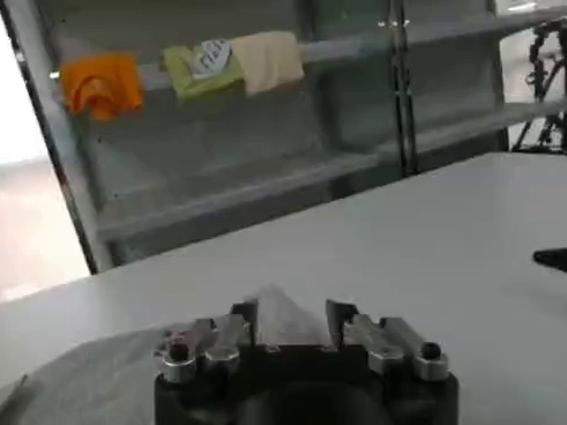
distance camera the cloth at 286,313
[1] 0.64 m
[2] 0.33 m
[2] 0.33 m
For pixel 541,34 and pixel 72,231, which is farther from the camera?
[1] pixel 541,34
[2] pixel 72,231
[1] pixel 541,34
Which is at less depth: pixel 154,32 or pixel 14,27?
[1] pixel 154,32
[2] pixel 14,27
[2] pixel 14,27
